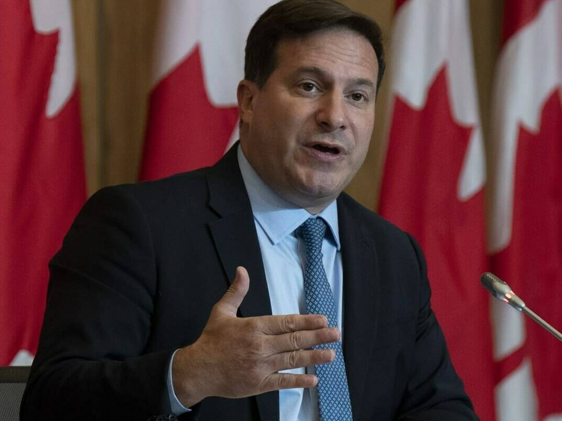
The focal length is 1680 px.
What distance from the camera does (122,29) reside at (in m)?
5.81

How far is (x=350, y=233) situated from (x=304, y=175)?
14.2 inches

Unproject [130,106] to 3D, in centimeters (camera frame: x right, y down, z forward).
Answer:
(-53, -36, 584)

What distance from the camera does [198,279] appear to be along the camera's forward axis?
3.75 meters

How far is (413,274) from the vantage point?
4.55 metres

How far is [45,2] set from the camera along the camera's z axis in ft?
17.4

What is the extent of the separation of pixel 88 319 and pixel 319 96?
1051 mm

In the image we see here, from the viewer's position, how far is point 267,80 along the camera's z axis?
4.30m

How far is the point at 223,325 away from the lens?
9.68 ft

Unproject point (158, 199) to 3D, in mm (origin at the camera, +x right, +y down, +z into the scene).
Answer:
(-285, -26, 3895)

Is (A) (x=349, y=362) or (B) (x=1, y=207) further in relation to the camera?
(B) (x=1, y=207)

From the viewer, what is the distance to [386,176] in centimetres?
611

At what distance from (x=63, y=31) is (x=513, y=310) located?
203cm

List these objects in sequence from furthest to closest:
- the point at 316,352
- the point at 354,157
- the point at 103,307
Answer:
the point at 354,157, the point at 103,307, the point at 316,352

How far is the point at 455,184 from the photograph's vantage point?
6230 mm

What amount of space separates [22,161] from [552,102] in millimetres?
2135

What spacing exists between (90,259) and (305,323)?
87cm

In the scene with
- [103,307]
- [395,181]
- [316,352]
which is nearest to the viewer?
[316,352]

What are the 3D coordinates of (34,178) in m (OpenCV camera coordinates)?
(-0.78, -0.10, 5.30)

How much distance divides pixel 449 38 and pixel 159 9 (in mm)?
1205

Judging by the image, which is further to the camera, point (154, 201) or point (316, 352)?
point (154, 201)

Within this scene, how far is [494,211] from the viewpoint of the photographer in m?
6.36

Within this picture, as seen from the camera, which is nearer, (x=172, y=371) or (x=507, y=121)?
(x=172, y=371)
